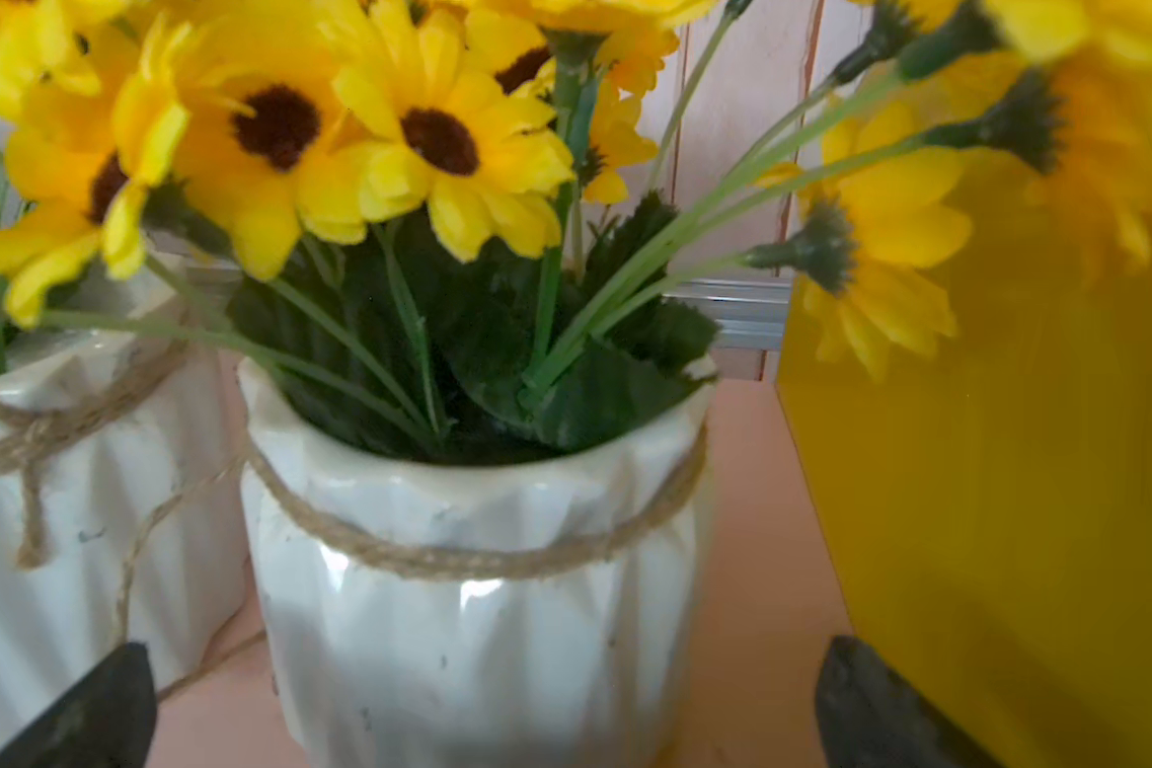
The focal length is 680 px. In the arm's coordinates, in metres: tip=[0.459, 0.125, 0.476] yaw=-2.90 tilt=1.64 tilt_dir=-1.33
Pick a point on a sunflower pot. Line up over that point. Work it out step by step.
Sunflower pot: pixel (479, 700)
Where the gripper would land: (495, 680)
Gap right in the picture ≈ -0.002 m
Gap up in the picture ≈ 0.004 m
Picture right, in the arm's axes = (cos(yaw), sin(yaw)) = (cos(-2.90), sin(-2.90)) = (-0.971, -0.239)
Picture up, in the arm's axes = (-sin(yaw), cos(yaw)) = (0.239, -0.971)
Move = gap right × picture right + gap up × picture up = -0.002 × (-0.971, -0.239) + 0.004 × (0.239, -0.971) = (0.003, -0.003) m
New position = tip + move = (0.459, 0.125) + (0.003, -0.003) = (0.462, 0.122) m
Length of the move = √(0.003² + (-0.003)²) = 0.004 m
Lined up before moving (within 0.02 m)? 0.004 < 0.02, so yes
